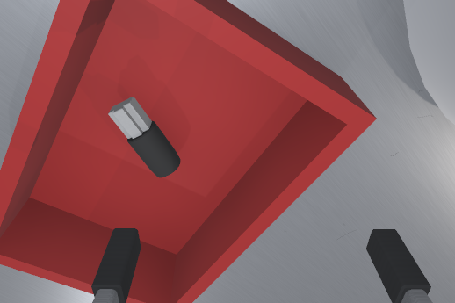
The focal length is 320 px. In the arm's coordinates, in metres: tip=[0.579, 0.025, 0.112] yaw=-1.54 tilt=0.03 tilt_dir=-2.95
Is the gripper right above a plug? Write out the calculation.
Plug: pixel (145, 137)
Where the gripper would land: (243, 141)
Error right in the image ≈ -0.045 m
Error up in the image ≈ 0.011 m
Image right, in the arm's axes = (cos(yaw), sin(yaw)) = (cos(-1.54), sin(-1.54)) = (0.031, -1.000)
Image up, in the arm's axes = (-sin(yaw), cos(yaw)) = (1.000, 0.031)
Move = error right * image right + error up * image up = -0.045 * (0.031, -1.000) + 0.011 * (1.000, 0.031) = (0.010, 0.045) m
Goal = tip + move = (0.579, 0.025) + (0.010, 0.045) = (0.589, 0.070) m
Length of the move = sqrt(0.010^2 + 0.045^2) = 0.046 m
Lined up (within 0.02 m)? 0.046 >= 0.02, so no
